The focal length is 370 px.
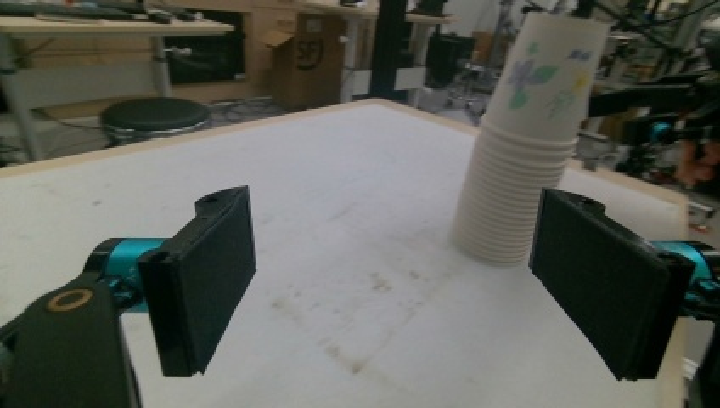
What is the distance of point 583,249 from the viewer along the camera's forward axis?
0.084 metres

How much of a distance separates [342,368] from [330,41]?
2.632 meters

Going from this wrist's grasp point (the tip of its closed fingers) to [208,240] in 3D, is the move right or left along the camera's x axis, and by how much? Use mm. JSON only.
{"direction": "left", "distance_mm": 42}

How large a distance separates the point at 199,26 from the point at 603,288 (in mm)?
1667

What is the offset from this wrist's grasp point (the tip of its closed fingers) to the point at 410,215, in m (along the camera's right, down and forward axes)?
(0.040, 0.004, 0.255)

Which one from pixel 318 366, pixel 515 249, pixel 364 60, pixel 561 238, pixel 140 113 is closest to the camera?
pixel 561 238

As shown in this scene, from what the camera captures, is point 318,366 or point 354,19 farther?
point 354,19

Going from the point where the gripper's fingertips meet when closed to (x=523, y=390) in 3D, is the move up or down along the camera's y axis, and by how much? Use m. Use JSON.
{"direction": "down", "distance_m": 0.100}

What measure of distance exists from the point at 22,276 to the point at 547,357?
346 mm

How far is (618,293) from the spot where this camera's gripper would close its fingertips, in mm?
59

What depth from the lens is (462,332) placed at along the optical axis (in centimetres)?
24.3

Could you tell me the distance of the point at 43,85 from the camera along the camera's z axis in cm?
148.3

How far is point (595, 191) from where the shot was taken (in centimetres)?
48.4

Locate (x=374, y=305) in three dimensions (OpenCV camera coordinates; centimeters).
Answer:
(1.0, 7.0, 25.5)

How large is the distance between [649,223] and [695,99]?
14.5 centimetres

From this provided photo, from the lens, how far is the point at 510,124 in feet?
0.874

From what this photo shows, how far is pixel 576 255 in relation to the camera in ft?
0.282

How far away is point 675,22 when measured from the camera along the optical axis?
150.3cm

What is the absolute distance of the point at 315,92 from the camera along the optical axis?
266.2cm

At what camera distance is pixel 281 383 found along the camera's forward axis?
7.76 inches

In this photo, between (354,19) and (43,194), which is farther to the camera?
(354,19)

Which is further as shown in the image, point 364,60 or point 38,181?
point 364,60

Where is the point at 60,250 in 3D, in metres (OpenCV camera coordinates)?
(-0.218, 0.034, 0.266)

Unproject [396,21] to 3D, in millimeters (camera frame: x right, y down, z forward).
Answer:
(135, -676, 1361)

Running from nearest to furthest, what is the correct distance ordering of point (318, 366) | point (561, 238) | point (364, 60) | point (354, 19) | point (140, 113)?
point (561, 238)
point (318, 366)
point (140, 113)
point (354, 19)
point (364, 60)

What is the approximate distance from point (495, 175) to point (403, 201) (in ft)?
0.408

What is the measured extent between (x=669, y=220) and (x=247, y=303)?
0.488m
